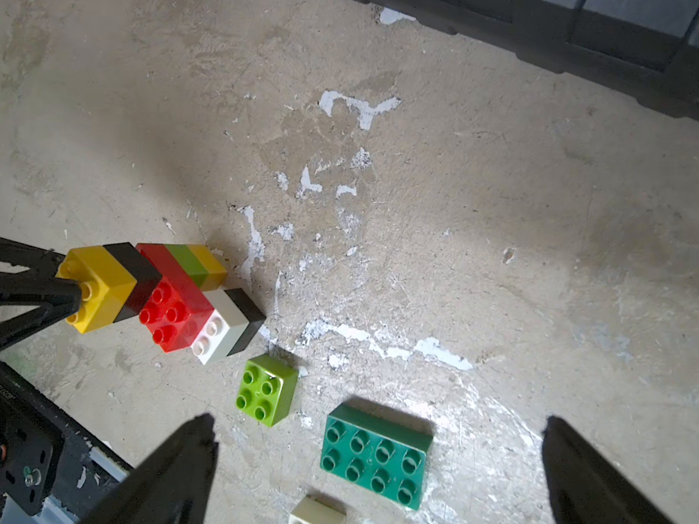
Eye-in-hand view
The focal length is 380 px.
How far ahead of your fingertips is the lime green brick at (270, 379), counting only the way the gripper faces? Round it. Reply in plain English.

12 cm in the pointing direction.

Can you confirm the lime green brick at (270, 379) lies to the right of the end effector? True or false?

False

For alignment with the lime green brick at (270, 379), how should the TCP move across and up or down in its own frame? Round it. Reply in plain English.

It's 7 cm to the left and 11 cm down.

